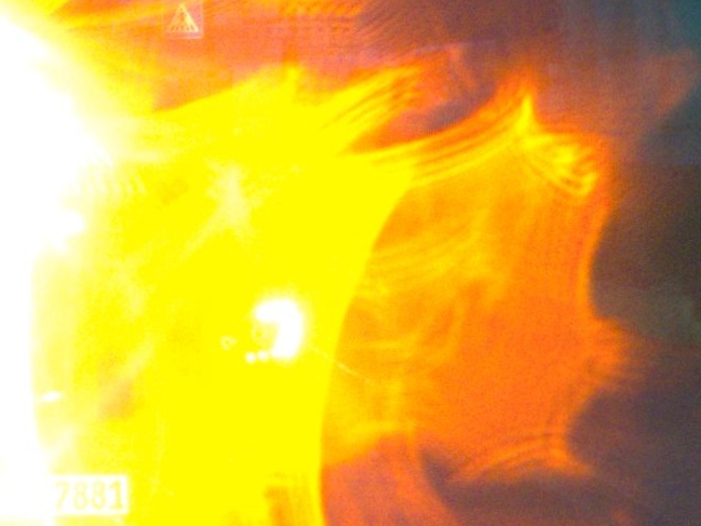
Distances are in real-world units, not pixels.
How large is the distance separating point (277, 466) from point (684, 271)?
1094cm

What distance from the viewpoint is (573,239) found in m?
24.7

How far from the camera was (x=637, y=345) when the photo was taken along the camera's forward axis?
20.6 meters

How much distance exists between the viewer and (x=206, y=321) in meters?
9.74

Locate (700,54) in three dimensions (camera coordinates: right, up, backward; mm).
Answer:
(2037, 1206, -21741)

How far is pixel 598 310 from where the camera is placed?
23.7 meters

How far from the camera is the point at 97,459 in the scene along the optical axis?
960cm

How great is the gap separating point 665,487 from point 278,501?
4630 millimetres

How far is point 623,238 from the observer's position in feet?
81.8

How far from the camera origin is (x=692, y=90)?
22.1 meters

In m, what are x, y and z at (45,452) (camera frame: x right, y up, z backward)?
(-0.79, -0.49, -9.59)

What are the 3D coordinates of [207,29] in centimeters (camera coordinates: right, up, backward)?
(-263, 427, -6815)

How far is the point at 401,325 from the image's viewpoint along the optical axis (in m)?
9.81

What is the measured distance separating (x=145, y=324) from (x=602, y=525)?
414 cm

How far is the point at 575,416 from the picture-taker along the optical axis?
17.3 metres

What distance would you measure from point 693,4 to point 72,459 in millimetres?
12776
